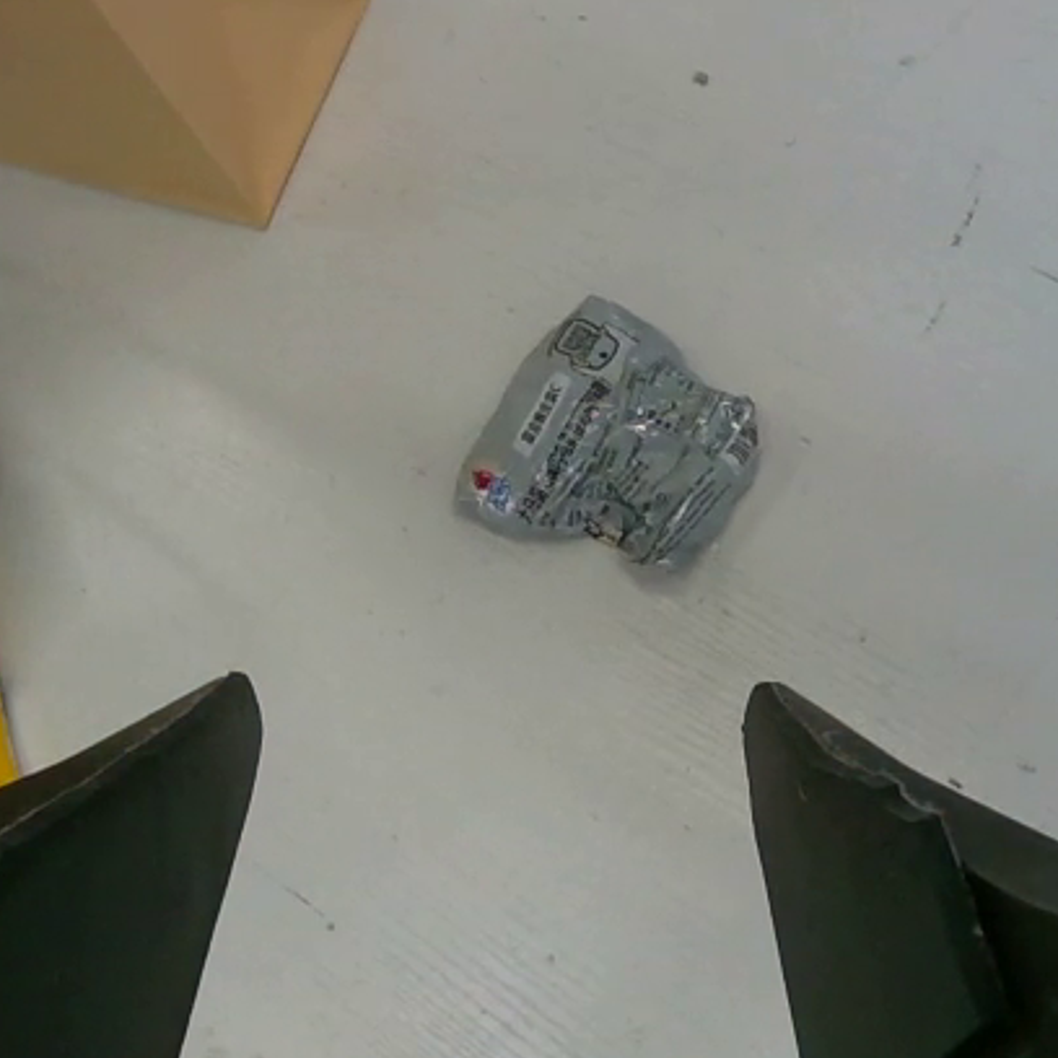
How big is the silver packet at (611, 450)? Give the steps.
Actual span ~ 8.2 cm
Endpoints: (509, 389), (724, 519)
Span in pixels = sqrt((724 - 509)**2 + (519 - 389)**2) = 251 px
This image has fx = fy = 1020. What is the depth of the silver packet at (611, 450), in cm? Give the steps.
Distance = focal length * actual span / span in pixels = 1020 * 8.2 / 251 = 33.3 cm
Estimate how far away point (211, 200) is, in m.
0.383
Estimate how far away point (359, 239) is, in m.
0.382
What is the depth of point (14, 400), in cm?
39.2
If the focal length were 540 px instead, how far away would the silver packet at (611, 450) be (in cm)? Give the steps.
Distance = focal length * actual span / span in pixels = 540 * 8.2 / 251 = 17.6 cm
